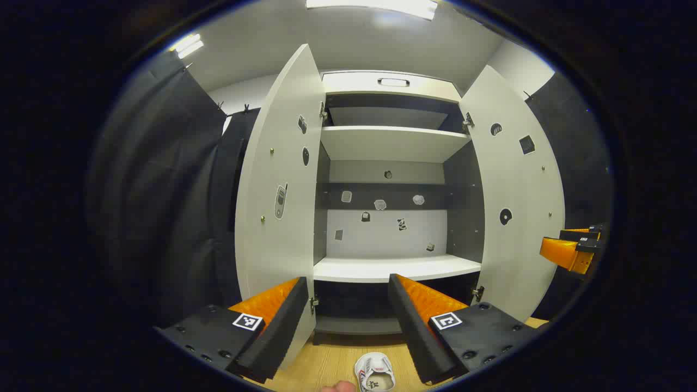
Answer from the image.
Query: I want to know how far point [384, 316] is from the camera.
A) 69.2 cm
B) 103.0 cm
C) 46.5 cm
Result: C
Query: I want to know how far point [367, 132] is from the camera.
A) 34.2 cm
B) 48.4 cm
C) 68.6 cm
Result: B
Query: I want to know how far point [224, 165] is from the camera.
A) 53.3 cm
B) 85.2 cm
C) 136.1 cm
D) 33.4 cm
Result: B
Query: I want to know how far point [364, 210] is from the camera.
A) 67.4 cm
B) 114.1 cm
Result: A
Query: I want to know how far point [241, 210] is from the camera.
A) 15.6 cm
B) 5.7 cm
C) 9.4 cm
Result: A
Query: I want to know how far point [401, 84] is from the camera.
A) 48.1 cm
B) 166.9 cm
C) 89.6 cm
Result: A
